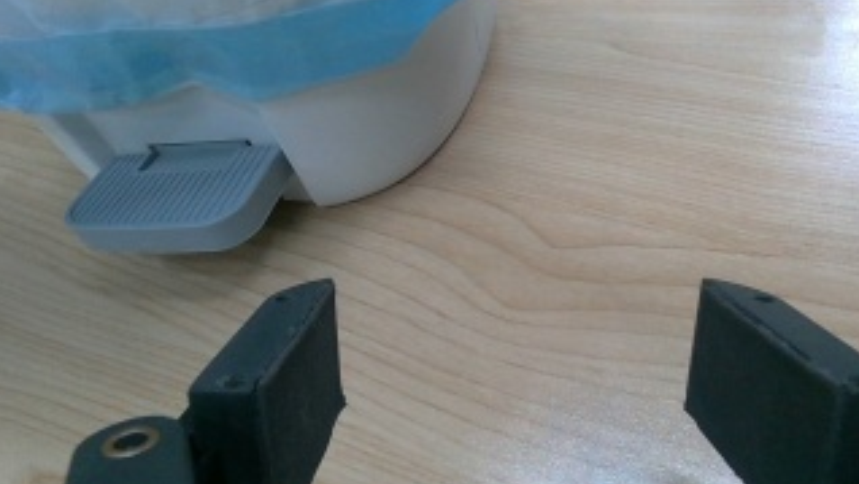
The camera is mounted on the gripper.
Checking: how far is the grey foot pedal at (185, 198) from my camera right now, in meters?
0.177

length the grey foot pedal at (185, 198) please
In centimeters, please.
6.9

